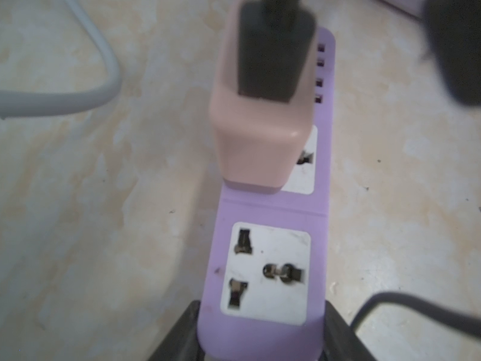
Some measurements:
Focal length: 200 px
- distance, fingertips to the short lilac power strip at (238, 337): 2.8 cm
